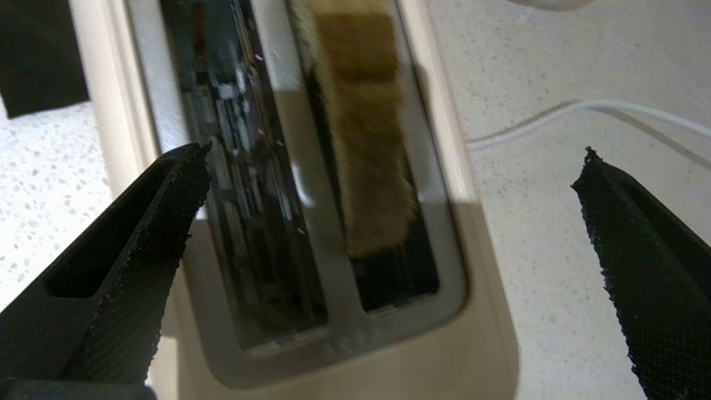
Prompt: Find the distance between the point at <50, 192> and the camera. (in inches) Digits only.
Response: 11.4

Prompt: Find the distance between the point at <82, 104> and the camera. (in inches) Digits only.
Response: 11.8

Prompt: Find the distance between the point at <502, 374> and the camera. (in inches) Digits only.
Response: 7.0

